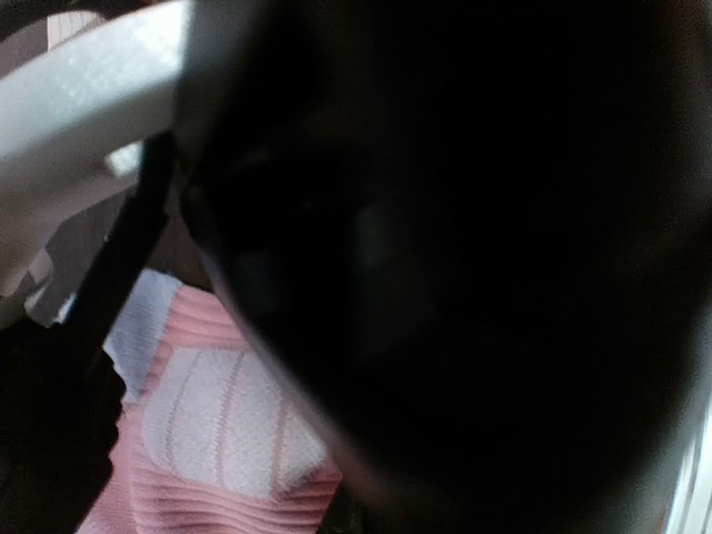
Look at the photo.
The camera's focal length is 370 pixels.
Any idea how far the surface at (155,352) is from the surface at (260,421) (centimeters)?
4.3 centimeters
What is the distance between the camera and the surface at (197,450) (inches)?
3.8 inches
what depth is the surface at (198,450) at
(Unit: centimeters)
9.7 centimeters
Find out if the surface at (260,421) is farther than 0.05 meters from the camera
Yep
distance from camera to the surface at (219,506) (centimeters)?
9.9 centimeters
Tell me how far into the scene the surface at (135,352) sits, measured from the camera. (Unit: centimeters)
10.6 centimeters
